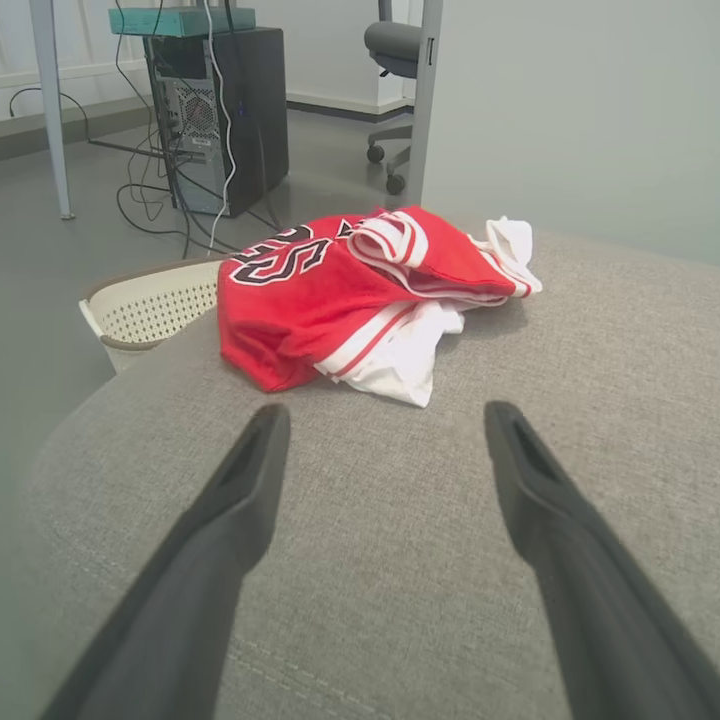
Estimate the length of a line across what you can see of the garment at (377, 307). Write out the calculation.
Real size ≈ 11.1 cm
Edge pixels: (369, 393), (387, 210)
Size in the image = √((387 - 369)² + (393 - 210)²) = 184 px
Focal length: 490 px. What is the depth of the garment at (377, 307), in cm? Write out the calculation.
Distance from the camera = focal length · real size / size in the image = 490 · 11.1 / 184 = 29.6 cm
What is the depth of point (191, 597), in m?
0.065
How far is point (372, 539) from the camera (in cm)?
21.2
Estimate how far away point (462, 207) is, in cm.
83.1
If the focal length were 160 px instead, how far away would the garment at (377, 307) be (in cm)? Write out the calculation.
Distance from the camera = focal length · real size / size in the image = 160 · 11.1 / 184 = 9.7 cm
